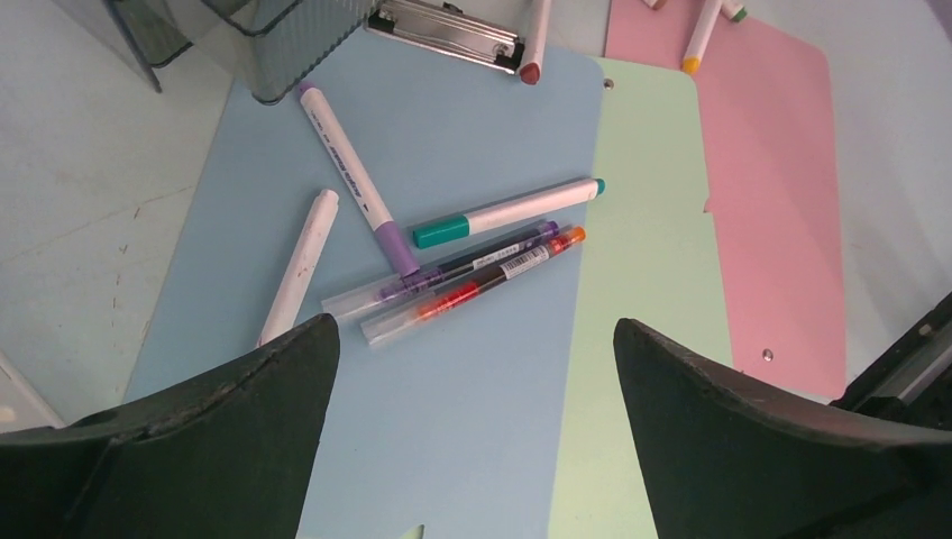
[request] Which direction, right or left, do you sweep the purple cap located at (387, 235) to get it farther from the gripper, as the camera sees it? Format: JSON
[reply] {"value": "left"}
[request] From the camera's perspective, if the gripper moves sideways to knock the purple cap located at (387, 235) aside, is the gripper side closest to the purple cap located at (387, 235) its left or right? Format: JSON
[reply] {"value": "left"}
